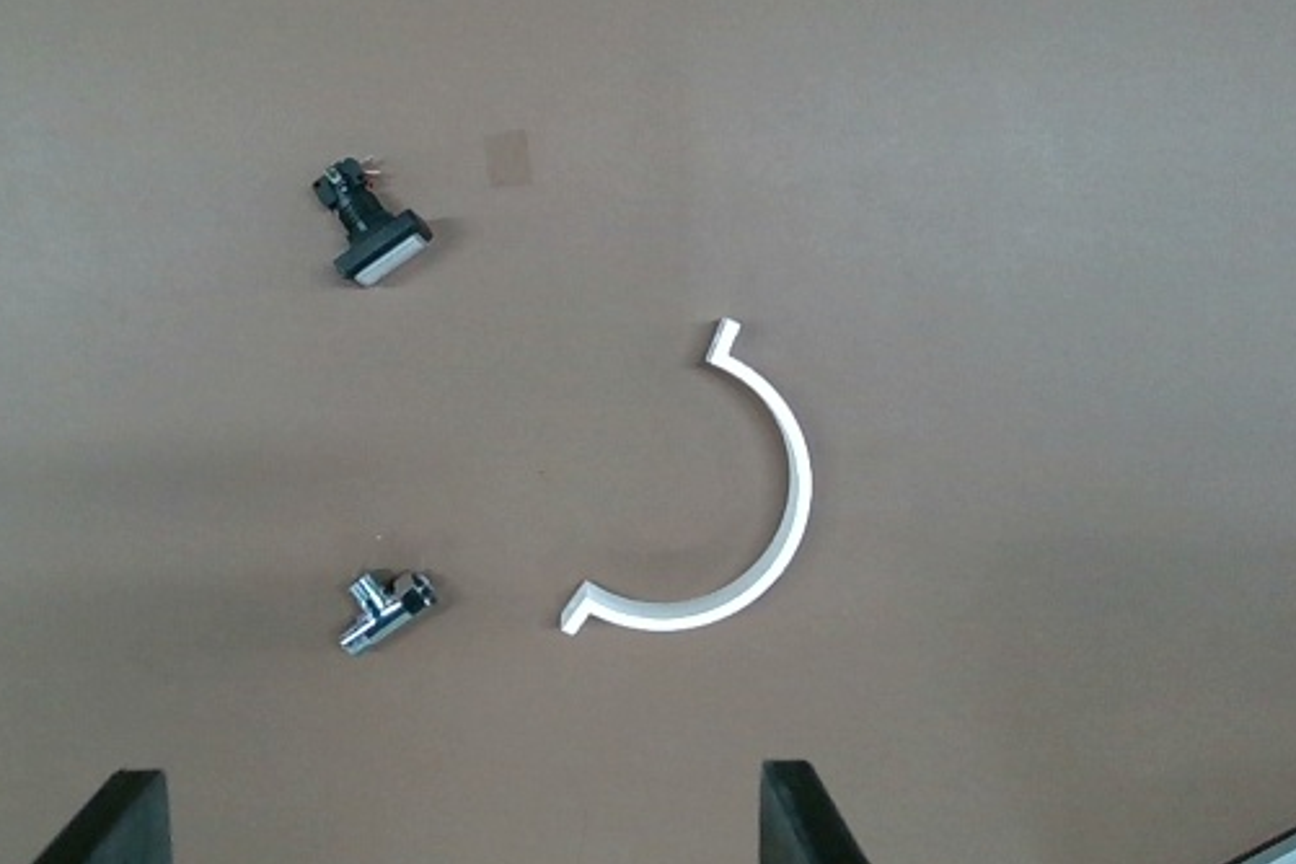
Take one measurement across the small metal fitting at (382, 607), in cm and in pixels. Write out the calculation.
Physical size ≈ 3.6 cm
Endpoints: (361, 577), (398, 630)
Apparent size = sqrt((398 - 361)^2 + (630 - 577)^2) = 65 px
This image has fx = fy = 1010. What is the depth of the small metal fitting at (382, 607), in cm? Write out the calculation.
Depth = focal length * physical size / apparent size = 1010 * 3.6 / 65 = 55.9 cm
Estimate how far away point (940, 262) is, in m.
0.542
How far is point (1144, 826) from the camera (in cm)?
57.2
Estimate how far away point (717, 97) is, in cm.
53.7
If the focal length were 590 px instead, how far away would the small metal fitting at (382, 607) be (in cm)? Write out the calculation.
Depth = focal length * physical size / apparent size = 590 * 3.6 / 65 = 32.7 cm
